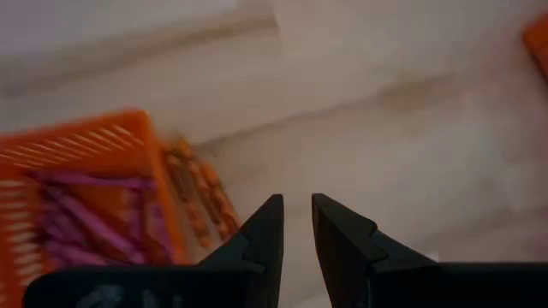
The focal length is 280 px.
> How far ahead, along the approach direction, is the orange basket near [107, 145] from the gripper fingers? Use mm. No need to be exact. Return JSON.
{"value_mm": 68}
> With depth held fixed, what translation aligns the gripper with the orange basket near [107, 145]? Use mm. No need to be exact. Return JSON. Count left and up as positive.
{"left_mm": 116, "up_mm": 3}
